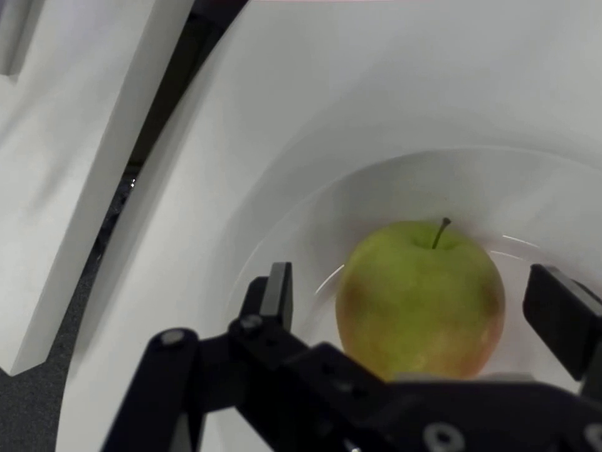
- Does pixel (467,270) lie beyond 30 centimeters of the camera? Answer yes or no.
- no
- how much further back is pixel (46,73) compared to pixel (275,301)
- 12.1 centimeters
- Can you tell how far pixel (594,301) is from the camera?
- 12.4 centimeters
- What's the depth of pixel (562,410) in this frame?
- 7.5 centimeters
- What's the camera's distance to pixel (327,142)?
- 23.1 centimeters
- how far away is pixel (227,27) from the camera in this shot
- 24.6 centimeters
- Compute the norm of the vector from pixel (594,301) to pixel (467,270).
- 4.1 centimeters
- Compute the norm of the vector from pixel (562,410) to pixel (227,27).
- 24.1 centimeters
